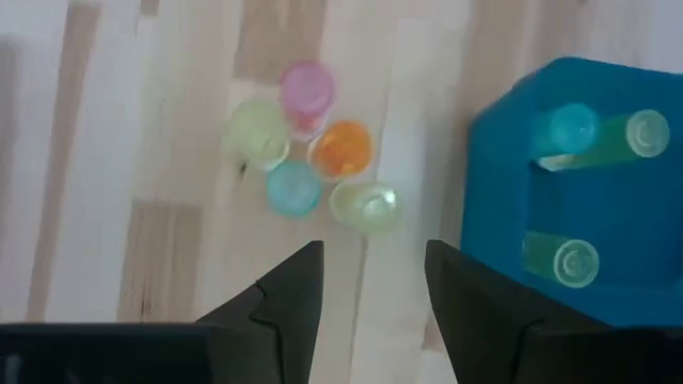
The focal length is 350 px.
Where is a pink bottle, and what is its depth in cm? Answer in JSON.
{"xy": [306, 96], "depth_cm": 13.9}
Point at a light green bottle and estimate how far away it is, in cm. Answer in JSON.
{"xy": [634, 133], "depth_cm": 16.1}
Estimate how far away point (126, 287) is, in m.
0.19
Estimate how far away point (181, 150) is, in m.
0.19
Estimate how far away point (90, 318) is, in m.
0.18
